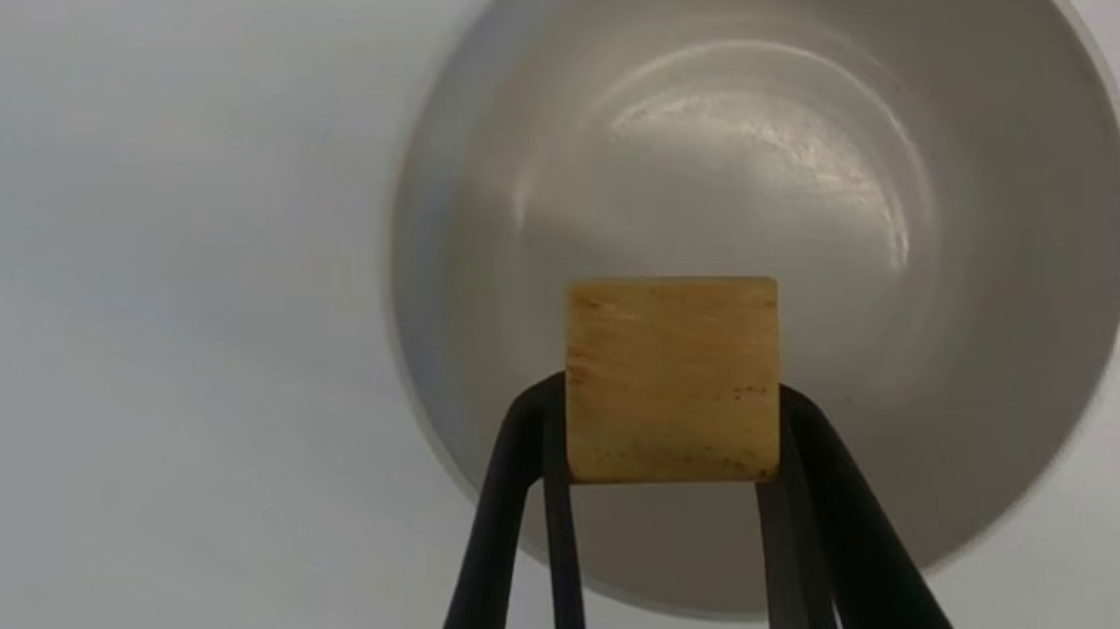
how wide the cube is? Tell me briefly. I'd say 1.1 inches.
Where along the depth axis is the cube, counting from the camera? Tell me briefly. It's about 4.3 inches away.
